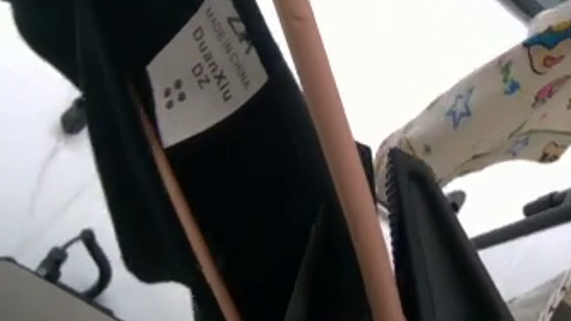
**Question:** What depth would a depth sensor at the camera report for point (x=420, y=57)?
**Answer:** 146.8 cm

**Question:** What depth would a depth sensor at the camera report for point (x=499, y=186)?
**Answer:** 136.1 cm

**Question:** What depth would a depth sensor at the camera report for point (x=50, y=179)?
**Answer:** 114.5 cm

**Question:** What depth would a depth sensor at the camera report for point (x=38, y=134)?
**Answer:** 116.6 cm

